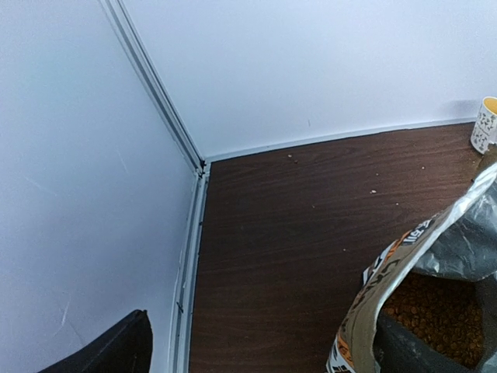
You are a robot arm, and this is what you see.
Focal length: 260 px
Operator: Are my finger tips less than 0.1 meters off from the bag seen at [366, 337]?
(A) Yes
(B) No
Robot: (A)
